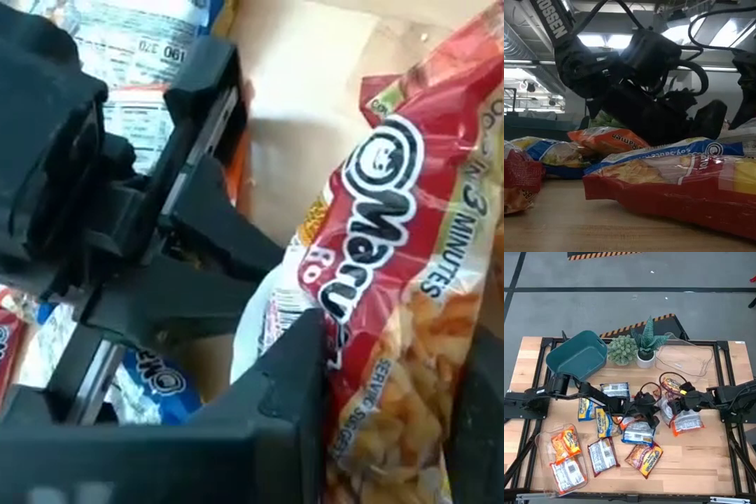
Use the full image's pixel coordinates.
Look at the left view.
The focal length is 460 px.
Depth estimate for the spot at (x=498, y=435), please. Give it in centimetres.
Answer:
5.9 centimetres.
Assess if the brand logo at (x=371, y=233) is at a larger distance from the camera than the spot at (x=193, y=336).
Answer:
No.
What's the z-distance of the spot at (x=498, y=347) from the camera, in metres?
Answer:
0.073 metres.
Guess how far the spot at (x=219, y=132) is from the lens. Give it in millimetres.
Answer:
205 millimetres.
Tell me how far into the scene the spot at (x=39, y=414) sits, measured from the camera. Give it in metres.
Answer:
0.160 metres.
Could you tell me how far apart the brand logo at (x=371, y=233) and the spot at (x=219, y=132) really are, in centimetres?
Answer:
13.4 centimetres.
